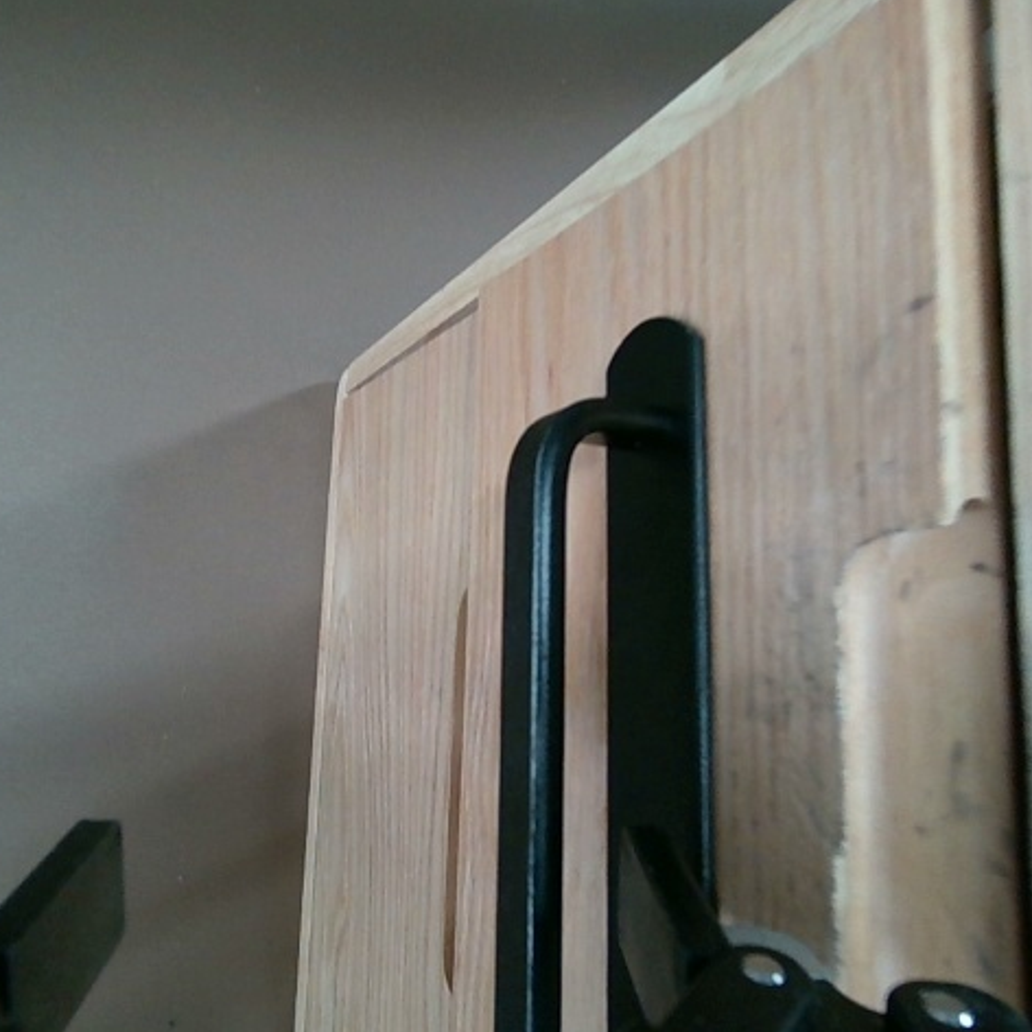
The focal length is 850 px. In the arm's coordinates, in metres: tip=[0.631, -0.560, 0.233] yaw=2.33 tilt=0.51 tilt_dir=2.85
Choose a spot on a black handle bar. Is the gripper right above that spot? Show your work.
Black handle bar: pixel (530, 733)
Where the gripper would land: (168, 684)
Gap right in the picture: about 0.024 m
Gap up in the picture: about 0.013 m (measured in the arm's xy plane; from this camera angle, the point appears below the landing spot)
Picture right, in the arm's axes = (cos(yaw), sin(yaw)) = (cos(2.33), sin(2.33)) = (-0.688, 0.725)
Picture up, in the arm's axes = (-sin(yaw), cos(yaw)) = (-0.725, -0.688)
Move = gap right * picture right + gap up * picture up = 0.024 * (-0.688, 0.725) + 0.013 * (-0.725, -0.688) = (-0.026, 0.008) m
New position = tip + move = (0.631, -0.560) + (-0.026, 0.008) = (0.605, -0.552) m
Length of the move = sqrt((-0.026)^2 + 0.008^2) = 0.027 m
Lined up (within 0.02 m)? 0.027 >= 0.02, so no
